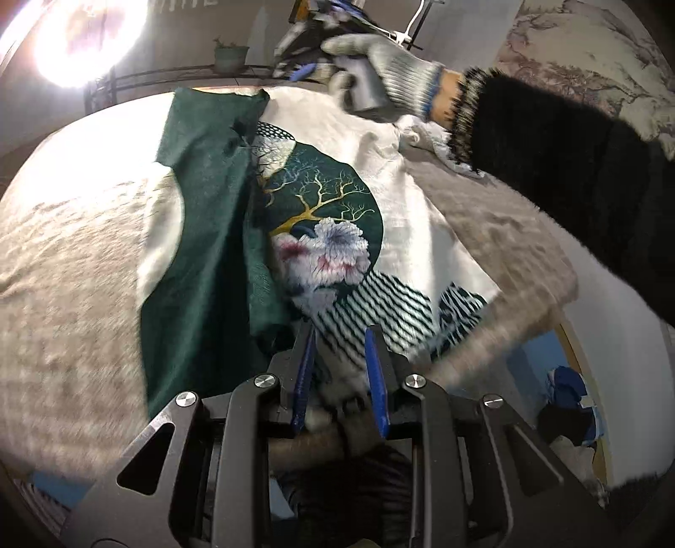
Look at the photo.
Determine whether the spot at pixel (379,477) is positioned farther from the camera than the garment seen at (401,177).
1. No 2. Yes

1. No

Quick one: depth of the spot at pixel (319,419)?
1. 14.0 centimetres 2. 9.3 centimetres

1. 14.0 centimetres

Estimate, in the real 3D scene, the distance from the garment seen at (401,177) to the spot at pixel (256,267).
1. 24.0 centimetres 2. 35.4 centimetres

1. 24.0 centimetres

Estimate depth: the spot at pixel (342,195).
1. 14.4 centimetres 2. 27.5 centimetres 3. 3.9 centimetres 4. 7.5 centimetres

2. 27.5 centimetres

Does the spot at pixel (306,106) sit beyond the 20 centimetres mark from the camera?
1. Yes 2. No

1. Yes

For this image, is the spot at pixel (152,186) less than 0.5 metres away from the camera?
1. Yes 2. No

1. Yes

